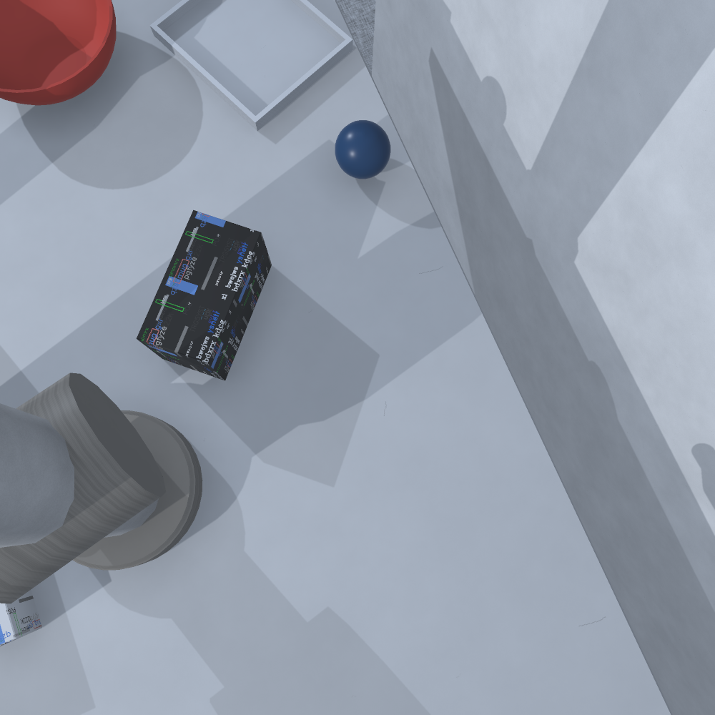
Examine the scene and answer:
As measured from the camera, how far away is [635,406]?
0.711 metres

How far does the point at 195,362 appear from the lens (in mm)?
547

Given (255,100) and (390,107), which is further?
(390,107)

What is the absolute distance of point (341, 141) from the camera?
60.8 cm

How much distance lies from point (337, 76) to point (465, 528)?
0.493 m

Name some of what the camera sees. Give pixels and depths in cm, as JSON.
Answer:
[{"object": "tray", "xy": [253, 49], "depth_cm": 68.1}, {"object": "ball", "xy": [362, 149], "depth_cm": 60.0}]

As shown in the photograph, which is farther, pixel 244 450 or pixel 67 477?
pixel 244 450

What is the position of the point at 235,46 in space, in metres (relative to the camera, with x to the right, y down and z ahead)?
(-0.134, -0.342, 0.682)

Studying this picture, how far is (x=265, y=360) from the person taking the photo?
60.5cm

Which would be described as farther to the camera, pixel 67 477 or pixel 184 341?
pixel 184 341

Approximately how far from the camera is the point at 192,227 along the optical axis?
550 mm

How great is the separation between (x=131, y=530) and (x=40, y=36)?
0.544m

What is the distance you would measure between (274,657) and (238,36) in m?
0.638

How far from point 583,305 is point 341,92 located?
372mm

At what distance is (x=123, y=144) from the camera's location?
2.152 feet

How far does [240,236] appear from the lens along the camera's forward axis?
549 millimetres

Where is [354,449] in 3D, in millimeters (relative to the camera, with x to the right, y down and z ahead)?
(-3, 87, 587)

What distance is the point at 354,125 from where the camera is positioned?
60.5 cm
